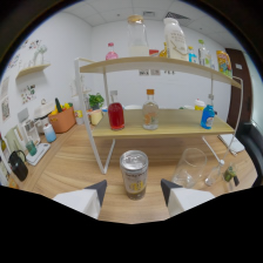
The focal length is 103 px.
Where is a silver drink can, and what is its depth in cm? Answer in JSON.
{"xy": [134, 174], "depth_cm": 17.4}
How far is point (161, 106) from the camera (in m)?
2.023
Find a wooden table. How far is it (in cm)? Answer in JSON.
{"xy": [70, 161], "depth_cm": 38.0}
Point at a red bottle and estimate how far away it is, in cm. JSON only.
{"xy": [116, 115], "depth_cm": 24.2}
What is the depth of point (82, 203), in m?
0.060
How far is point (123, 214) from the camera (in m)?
0.202
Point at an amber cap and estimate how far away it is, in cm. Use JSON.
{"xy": [151, 92], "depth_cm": 21.7}
